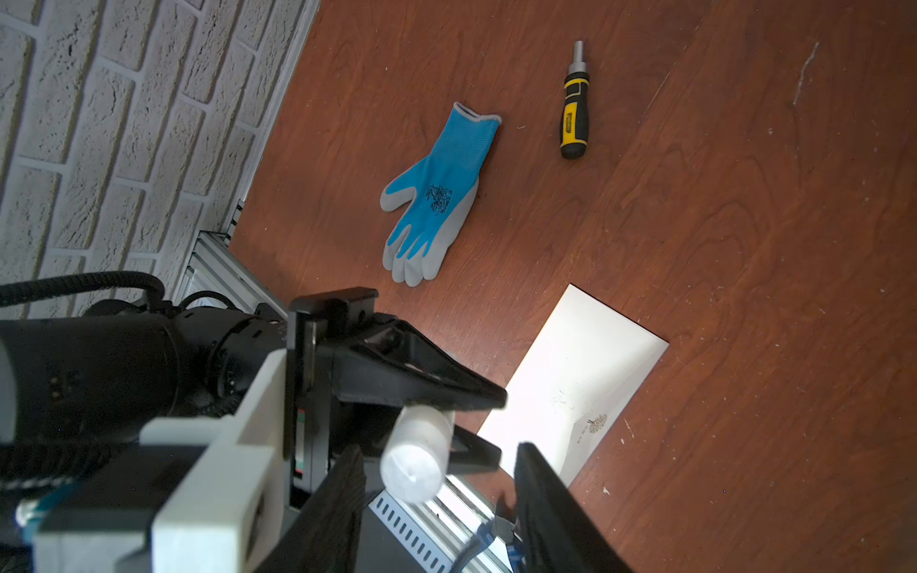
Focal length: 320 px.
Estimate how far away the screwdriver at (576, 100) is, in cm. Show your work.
Actual size ≈ 12.4 cm
Endpoints: (573, 159), (580, 40)
Apparent size = √((580 − 573)² + (159 − 40)²) = 119 px
Depth = focal length × actual size ÷ apparent size = 320 × 12.4 ÷ 119 = 33.3 cm
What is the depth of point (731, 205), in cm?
31.1
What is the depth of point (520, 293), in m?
0.39
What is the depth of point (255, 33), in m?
0.54
